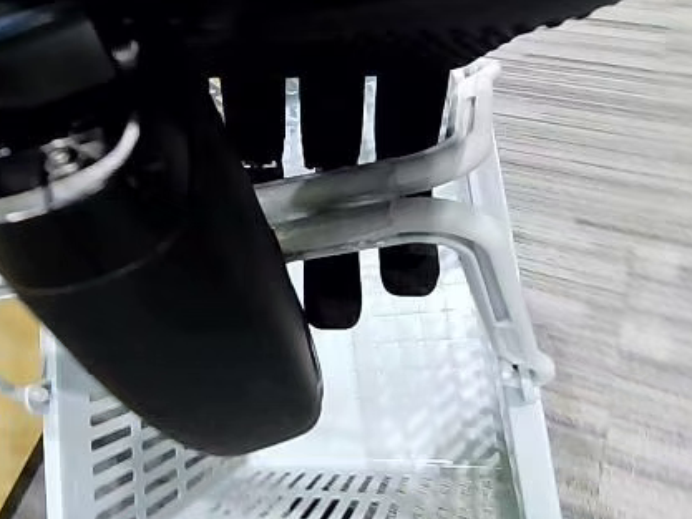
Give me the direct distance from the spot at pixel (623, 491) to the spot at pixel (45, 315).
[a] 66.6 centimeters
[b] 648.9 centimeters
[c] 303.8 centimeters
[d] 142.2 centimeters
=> a
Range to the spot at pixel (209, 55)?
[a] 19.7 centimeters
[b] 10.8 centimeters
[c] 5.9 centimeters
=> c
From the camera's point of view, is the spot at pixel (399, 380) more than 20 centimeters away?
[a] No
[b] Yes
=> b
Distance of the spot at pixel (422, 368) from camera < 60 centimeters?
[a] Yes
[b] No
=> a
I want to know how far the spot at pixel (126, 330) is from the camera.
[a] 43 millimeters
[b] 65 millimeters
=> b
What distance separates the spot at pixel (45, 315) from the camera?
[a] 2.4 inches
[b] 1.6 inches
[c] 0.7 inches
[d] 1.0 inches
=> a
